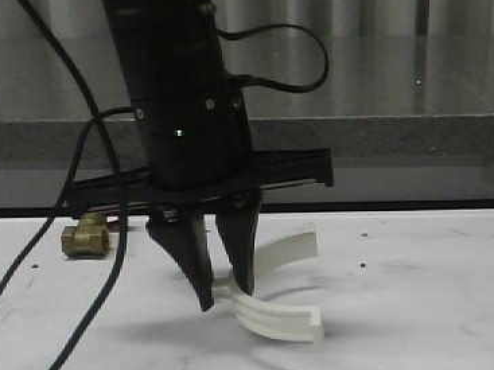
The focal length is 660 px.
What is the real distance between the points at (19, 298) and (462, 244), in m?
0.366
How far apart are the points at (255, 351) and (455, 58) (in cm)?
100.2
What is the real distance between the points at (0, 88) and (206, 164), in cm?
107.8
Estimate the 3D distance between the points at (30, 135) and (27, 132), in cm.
0.3
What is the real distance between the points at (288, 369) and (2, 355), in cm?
18.9
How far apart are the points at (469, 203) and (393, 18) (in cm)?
66.8
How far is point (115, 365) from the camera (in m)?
0.421
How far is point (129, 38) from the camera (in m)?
0.349
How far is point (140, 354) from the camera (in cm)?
43.1
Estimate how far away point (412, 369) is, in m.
0.412
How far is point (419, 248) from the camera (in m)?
0.578
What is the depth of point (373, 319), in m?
0.470
